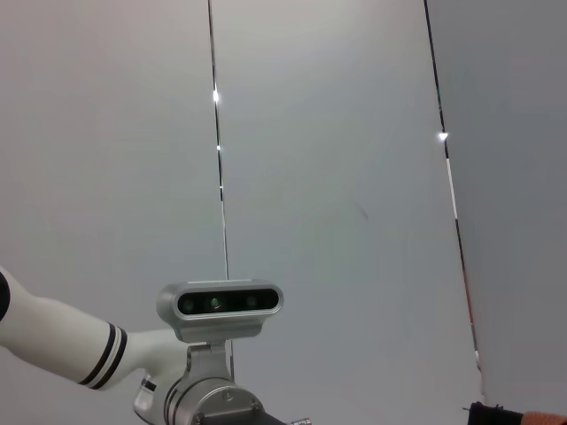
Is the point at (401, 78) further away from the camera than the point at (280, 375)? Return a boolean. true
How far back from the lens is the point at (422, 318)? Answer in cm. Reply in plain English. Close to 91.5 centimeters.
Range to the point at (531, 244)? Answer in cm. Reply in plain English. The camera is 79.9 centimeters from the point at (531, 244).
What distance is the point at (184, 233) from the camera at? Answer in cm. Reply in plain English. I'd say 85.8 centimeters.
